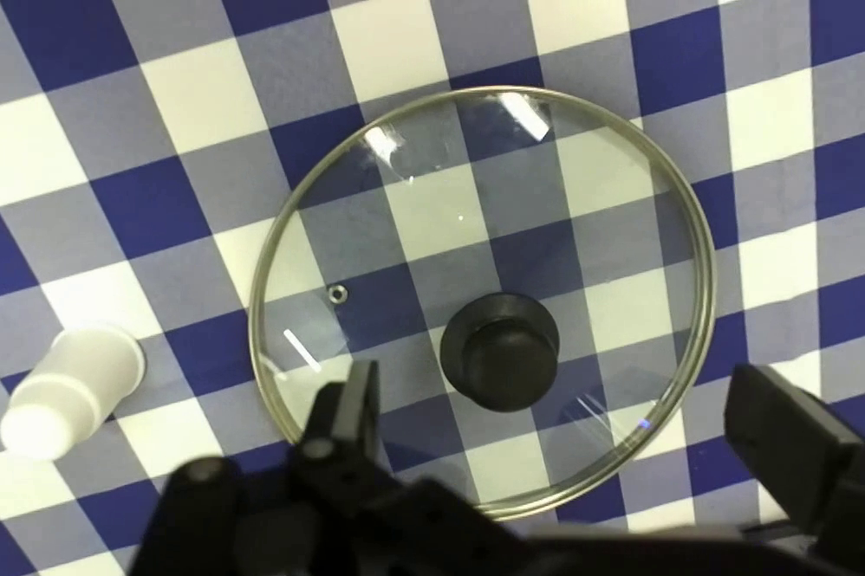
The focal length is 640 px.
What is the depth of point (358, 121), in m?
0.301
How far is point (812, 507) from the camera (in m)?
0.128
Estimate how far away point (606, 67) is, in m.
0.302
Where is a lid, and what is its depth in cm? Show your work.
Position in the image: (489, 261)
Opposite edges: (283, 210), (698, 369)
Apparent span = √((698 − 283)² + (369 − 210)²) = 444 px
Physical span ≈ 24.4 cm
Depth = focal length × physical span ÷ apparent span = 640 × 24.4 ÷ 444 = 35.2 cm
